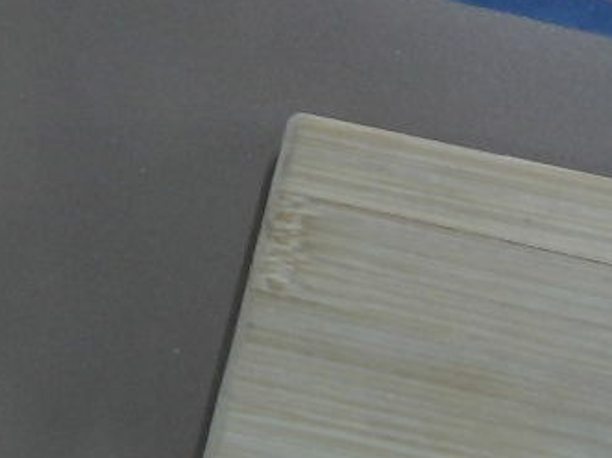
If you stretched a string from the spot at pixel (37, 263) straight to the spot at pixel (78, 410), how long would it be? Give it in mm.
36 millimetres
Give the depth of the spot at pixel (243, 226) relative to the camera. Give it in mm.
211 millimetres
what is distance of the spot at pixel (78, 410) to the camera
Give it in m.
0.209 metres
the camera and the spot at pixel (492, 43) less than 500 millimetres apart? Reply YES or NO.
YES
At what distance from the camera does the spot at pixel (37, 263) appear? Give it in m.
0.214 metres
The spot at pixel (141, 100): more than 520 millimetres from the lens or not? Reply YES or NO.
NO
